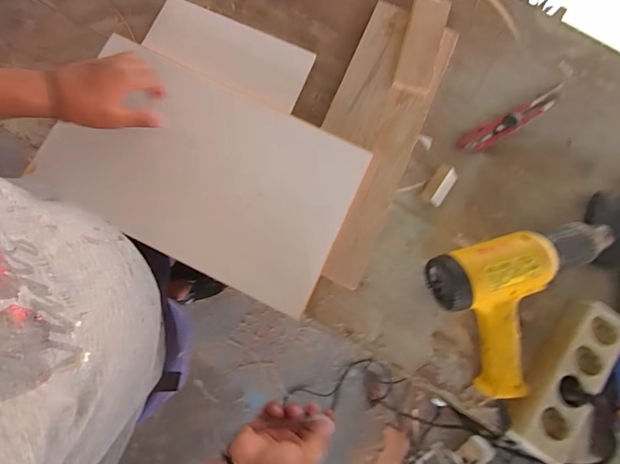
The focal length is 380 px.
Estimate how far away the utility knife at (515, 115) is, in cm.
56.1
